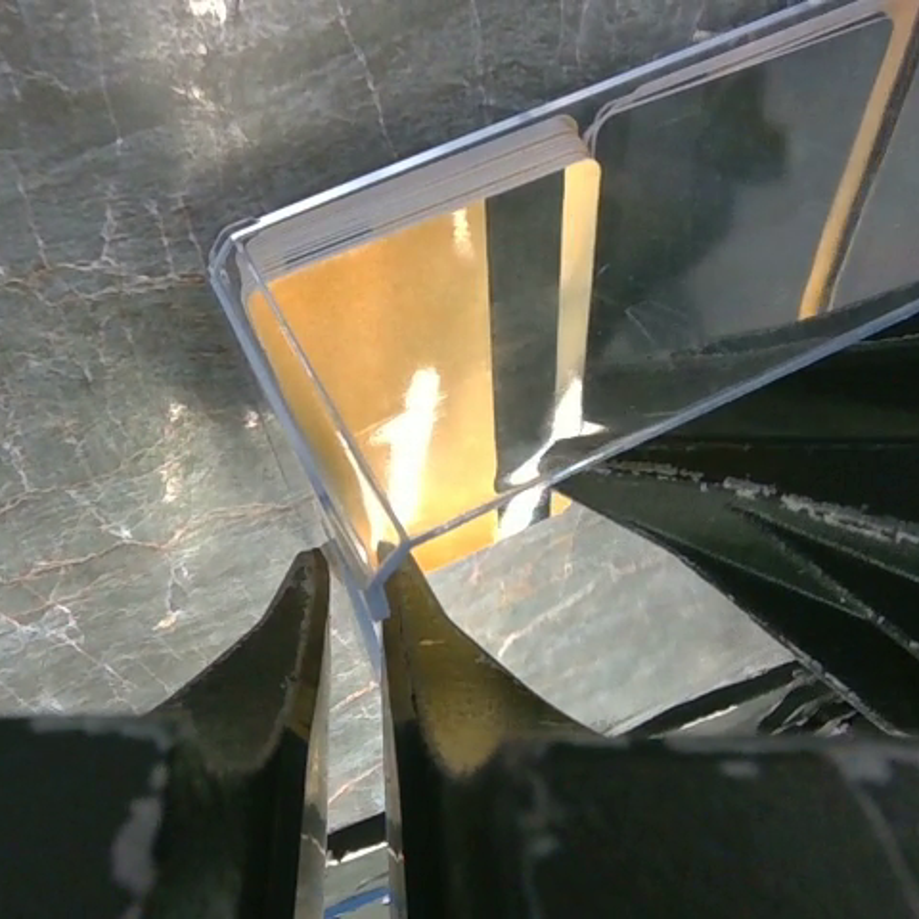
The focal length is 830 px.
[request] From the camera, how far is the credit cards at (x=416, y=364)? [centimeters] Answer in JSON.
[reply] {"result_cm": 14.0}
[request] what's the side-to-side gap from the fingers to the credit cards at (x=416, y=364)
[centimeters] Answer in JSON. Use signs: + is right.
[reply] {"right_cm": 1.0}
